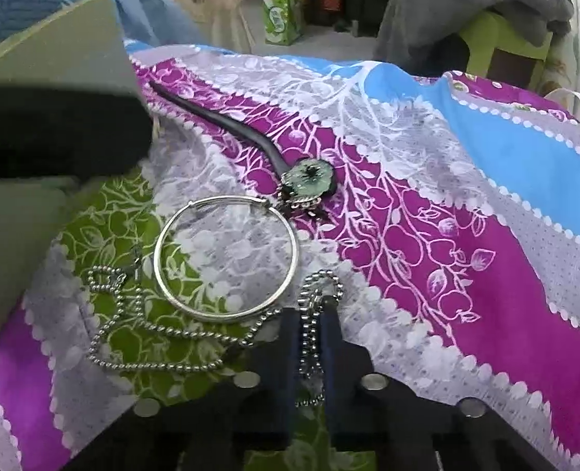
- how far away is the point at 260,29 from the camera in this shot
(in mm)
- 1326 mm
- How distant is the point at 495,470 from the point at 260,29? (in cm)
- 167.0 cm
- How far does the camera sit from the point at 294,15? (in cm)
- 114.0 cm
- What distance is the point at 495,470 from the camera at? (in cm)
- 4.2 cm
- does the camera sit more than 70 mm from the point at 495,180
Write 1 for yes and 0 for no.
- 1
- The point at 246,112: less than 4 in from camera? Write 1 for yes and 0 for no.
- 0
